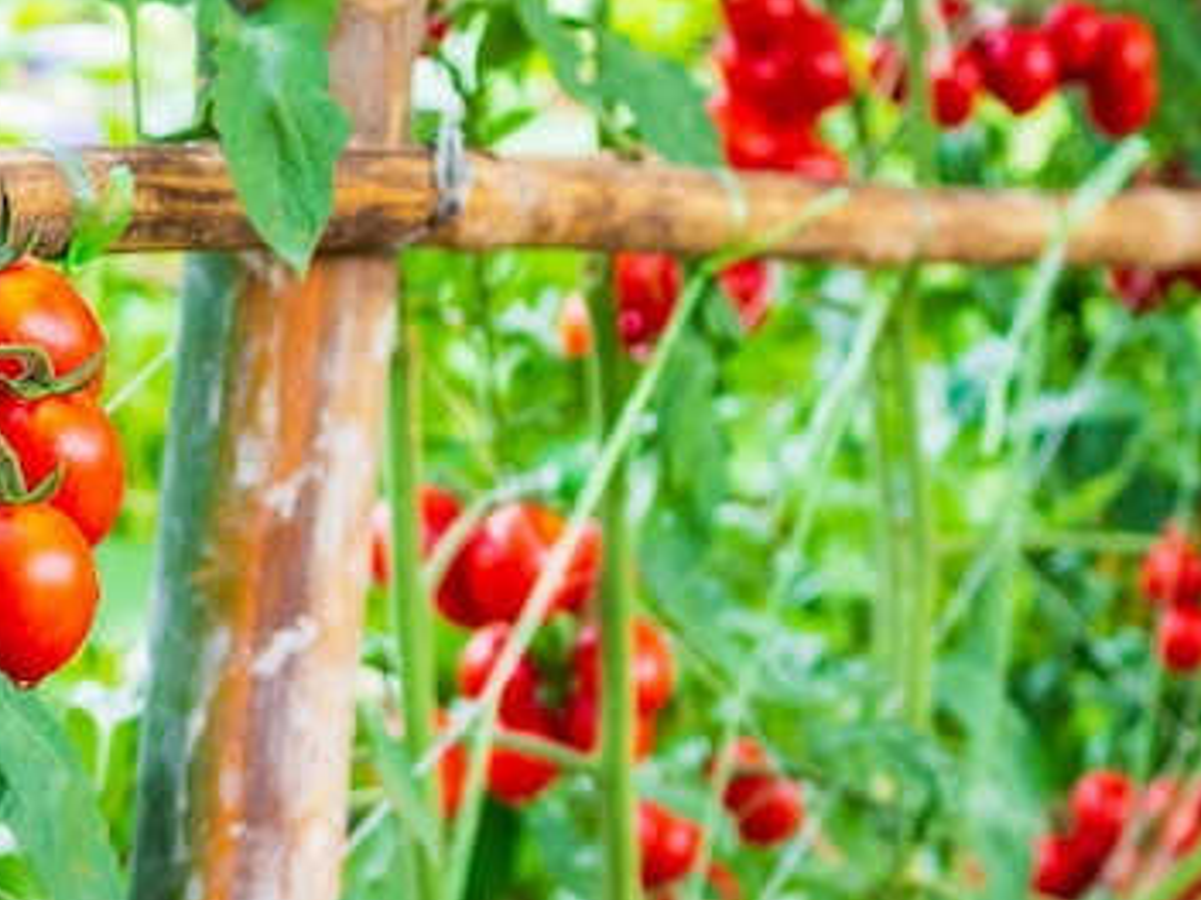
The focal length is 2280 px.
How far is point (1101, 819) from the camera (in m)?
1.530
